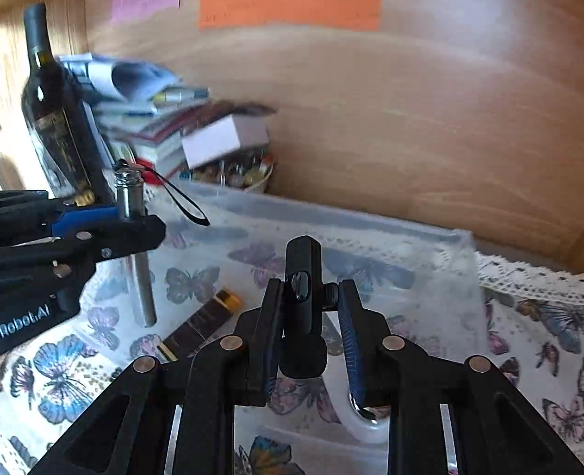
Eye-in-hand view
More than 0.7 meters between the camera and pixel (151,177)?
no

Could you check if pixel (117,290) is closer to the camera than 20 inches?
yes

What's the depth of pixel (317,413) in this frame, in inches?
Looks like 6.5 inches.

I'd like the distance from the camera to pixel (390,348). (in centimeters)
It's about 7.5 centimeters away.

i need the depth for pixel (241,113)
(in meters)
The depth is 0.269 meters.

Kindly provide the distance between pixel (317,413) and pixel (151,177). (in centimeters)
Approximately 28.0 centimeters.

